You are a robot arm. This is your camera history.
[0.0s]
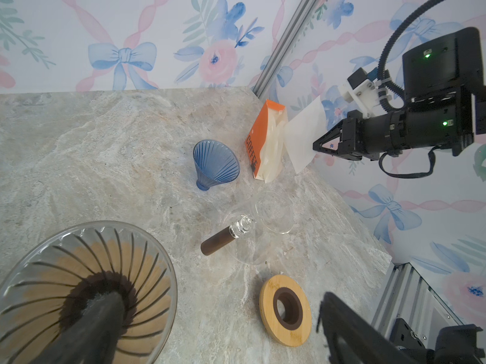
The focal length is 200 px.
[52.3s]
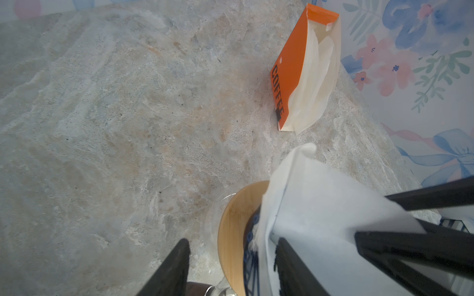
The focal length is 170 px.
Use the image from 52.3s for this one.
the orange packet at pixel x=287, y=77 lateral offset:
9.6 centimeters right
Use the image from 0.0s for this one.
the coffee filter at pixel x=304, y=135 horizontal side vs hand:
Right
